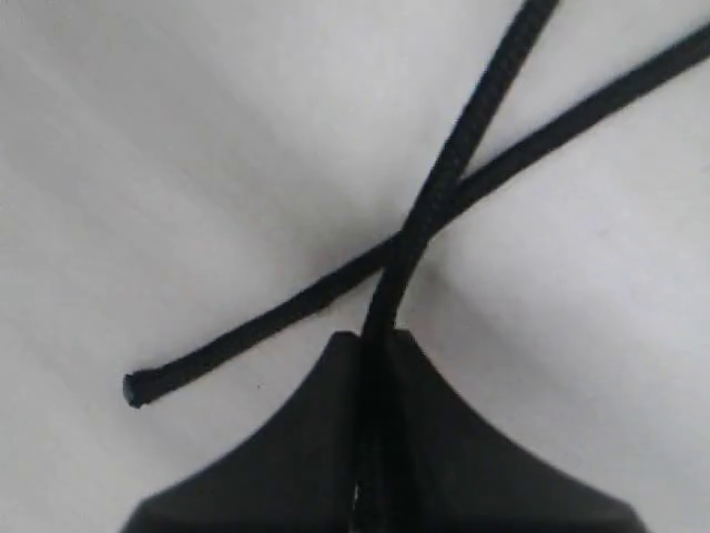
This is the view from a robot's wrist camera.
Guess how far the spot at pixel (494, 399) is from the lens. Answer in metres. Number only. 0.158
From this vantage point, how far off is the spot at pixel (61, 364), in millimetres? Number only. 170
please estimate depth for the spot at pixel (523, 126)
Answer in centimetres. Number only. 14.4
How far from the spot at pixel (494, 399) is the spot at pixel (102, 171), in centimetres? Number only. 13.1
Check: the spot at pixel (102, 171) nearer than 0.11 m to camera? No.
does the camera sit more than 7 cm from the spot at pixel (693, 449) Yes.
